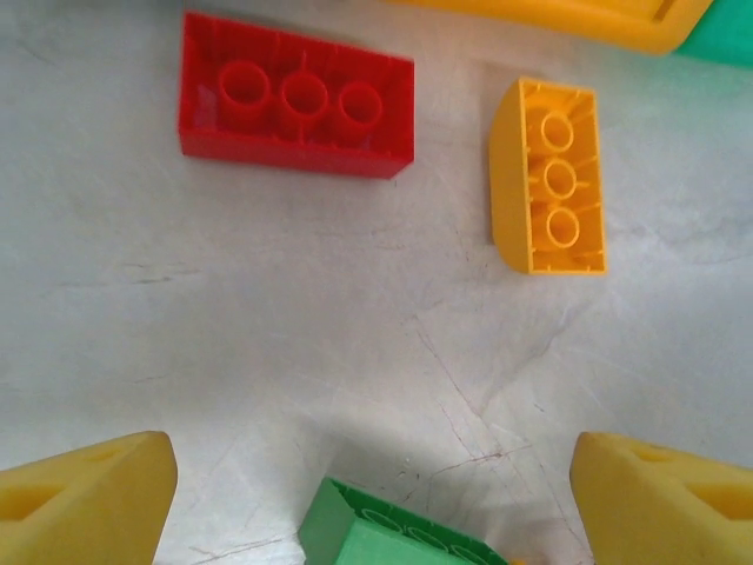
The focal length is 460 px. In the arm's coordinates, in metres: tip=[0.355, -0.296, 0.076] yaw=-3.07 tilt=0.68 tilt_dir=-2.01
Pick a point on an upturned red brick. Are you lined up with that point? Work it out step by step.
Upturned red brick: pixel (297, 107)
Where the gripper would land if lowered vertically: (309, 419)
Offset right in the picture ≈ -0.010 m
Offset up in the picture ≈ 0.090 m
Picture right, in the arm's axes = (cos(yaw), sin(yaw)) = (cos(-3.07), sin(-3.07)) = (-0.997, -0.072)
Picture up, in the arm's axes = (-sin(yaw), cos(yaw)) = (0.072, -0.997)
Move = offset right × picture right + offset up × picture up = -0.010 × (-0.997, -0.072) + 0.090 × (0.072, -0.997) = (0.016, -0.089) m
Target = tip + move = (0.355, -0.296) + (0.016, -0.089) = (0.371, -0.385) m
Distance to move = √(0.016² + (-0.089)²) = 0.090 m
Lined up (within 0.02 m)? 0.090 ≥ 0.02, so no
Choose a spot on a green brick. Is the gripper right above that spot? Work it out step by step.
Green brick: pixel (394, 536)
Where the gripper would land if lowered vertically: (309, 419)
Offset right in the picture ≈ 0.014 m
Offset up in the picture ≈ -0.025 m
Picture right, in the arm's axes = (cos(yaw), sin(yaw)) = (cos(-3.07), sin(-3.07)) = (-0.997, -0.072)
Picture up, in the arm's axes = (-sin(yaw), cos(yaw)) = (0.072, -0.997)
Move = offset right × picture right + offset up × picture up = 0.014 × (-0.997, -0.072) + (-0.025) × (0.072, -0.997) = (-0.016, 0.024) m
Target = tip + move = (0.355, -0.296) + (-0.016, 0.024) = (0.339, -0.272) m
Distance to move = √((-0.016)² + 0.024²) = 0.029 m
Lined up (within 0.02 m)? 0.029 ≥ 0.02, so no
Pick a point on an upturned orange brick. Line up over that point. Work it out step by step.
Upturned orange brick: pixel (551, 177)
Where the gripper would land if lowered vertically: (309, 419)
Offset right in the picture ≈ 0.077 m
Offset up in the picture ≈ 0.079 m
Picture right, in the arm's axes = (cos(yaw), sin(yaw)) = (cos(-3.07), sin(-3.07)) = (-0.997, -0.072)
Picture up, in the arm's axes = (-sin(yaw), cos(yaw)) = (0.072, -0.997)
Move = offset right × picture right + offset up × picture up = 0.077 × (-0.997, -0.072) + 0.079 × (0.072, -0.997) = (-0.071, -0.084) m
Target = tip + move = (0.355, -0.296) + (-0.071, -0.084) = (0.284, -0.380) m
Distance to move = √((-0.071)² + (-0.084)²) = 0.110 m
Lined up already (within 0.02 m)? 0.110 ≥ 0.02, so no
